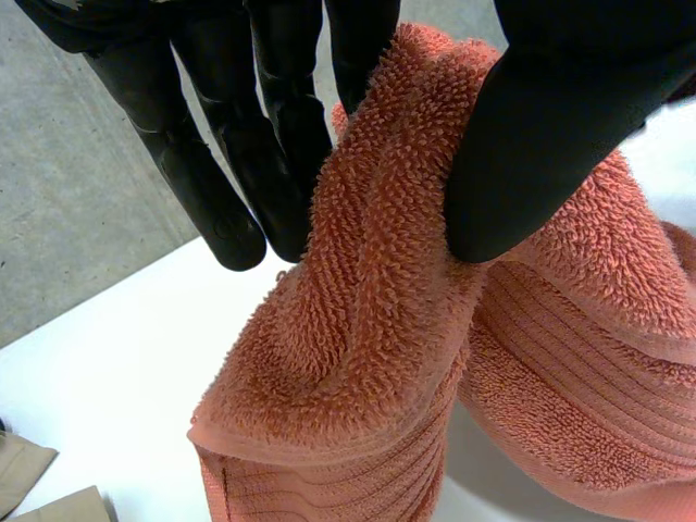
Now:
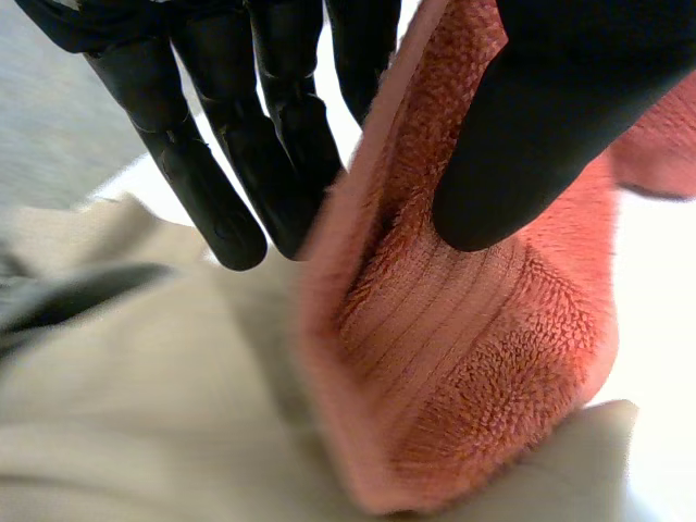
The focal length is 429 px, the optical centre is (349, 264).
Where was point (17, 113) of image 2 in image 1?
out of view
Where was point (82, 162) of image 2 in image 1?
out of view
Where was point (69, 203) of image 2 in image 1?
out of view
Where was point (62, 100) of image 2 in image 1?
out of view
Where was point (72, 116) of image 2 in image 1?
out of view
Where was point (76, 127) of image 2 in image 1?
out of view
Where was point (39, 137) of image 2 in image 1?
out of view
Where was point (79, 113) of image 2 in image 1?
out of view
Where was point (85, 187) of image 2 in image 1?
out of view
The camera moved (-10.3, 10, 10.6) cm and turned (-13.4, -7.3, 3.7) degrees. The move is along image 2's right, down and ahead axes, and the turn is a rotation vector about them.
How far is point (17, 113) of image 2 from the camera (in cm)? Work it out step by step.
Same point in image 1: out of view, so can't triangulate
Depth by eye ≈ 46.9 cm
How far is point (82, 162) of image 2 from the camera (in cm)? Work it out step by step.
Same point in image 1: out of view, so can't triangulate
Depth by eye ≈ 51.8 cm
